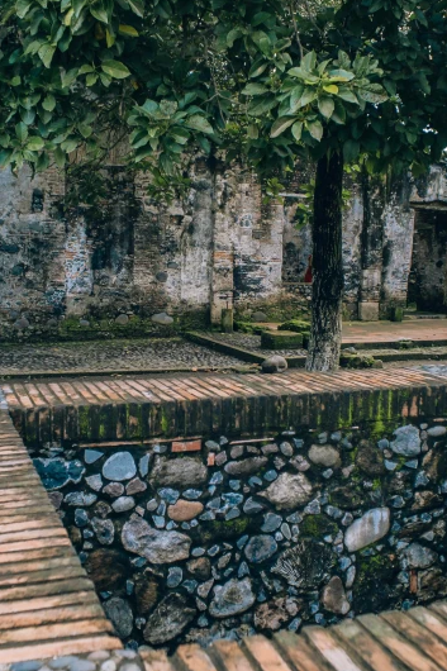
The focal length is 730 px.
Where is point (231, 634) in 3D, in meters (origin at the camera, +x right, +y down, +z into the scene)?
(0.04, 1.83, 4.57)

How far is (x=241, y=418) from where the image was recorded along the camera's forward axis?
174 inches

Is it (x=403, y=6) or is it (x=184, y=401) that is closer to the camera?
(x=184, y=401)

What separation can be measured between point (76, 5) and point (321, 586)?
156 inches

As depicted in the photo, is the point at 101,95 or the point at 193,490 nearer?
the point at 193,490

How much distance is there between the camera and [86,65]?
16.0ft

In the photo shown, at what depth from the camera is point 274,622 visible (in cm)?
467

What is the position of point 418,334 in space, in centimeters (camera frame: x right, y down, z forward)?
(324, -2, 1227)

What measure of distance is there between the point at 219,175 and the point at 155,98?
696 centimetres

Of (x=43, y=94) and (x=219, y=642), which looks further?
(x=43, y=94)

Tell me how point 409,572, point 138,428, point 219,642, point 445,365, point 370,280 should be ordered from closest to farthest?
point 219,642, point 138,428, point 409,572, point 445,365, point 370,280

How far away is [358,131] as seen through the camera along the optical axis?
5.81m

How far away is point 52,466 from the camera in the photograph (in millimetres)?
4141

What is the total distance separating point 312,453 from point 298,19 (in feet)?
12.5

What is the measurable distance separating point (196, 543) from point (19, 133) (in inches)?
124

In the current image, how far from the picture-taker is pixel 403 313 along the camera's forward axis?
49.2 feet

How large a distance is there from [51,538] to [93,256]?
31.4 feet

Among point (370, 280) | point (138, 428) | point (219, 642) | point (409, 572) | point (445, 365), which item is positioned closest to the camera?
point (219, 642)

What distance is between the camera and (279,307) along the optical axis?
13657 millimetres

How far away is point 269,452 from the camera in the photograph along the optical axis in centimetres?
458

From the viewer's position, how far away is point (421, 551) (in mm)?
5045

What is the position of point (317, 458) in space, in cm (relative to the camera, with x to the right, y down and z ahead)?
(59, 78, 471)

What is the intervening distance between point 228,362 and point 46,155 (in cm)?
498
